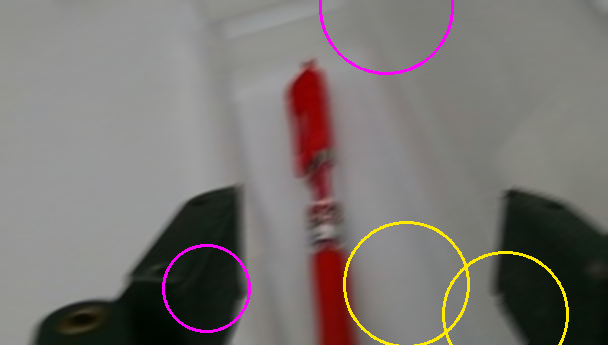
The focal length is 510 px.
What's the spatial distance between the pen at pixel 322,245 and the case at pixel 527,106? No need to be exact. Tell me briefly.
About 3 in.

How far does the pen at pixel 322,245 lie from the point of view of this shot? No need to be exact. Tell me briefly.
Somewhere near 7 in.

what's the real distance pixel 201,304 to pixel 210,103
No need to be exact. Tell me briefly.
About 7 in.

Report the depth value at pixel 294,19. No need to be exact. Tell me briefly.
That's 10 in.

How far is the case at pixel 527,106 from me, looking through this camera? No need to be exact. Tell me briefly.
I'd say 6 in.

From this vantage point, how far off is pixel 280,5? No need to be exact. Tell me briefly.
About 10 in from the camera.

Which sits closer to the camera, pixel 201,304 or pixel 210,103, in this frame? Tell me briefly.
The closer one is pixel 201,304.

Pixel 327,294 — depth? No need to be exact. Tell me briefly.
The depth is 6 in.

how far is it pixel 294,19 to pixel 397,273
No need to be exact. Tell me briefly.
I'd say 5 in.

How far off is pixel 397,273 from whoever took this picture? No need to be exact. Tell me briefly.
I'd say 7 in.

